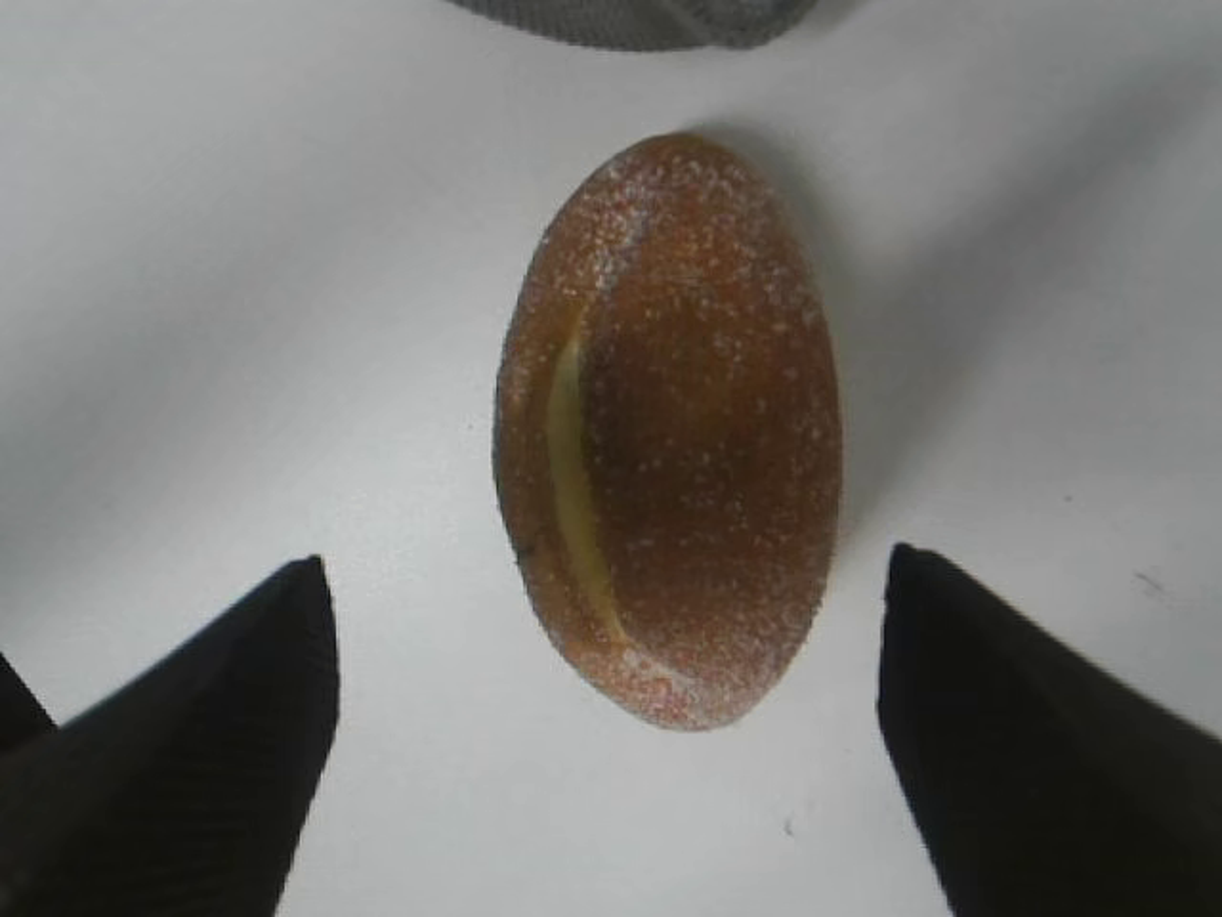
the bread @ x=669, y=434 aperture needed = 60 millimetres
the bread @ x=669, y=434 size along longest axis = 109 millimetres
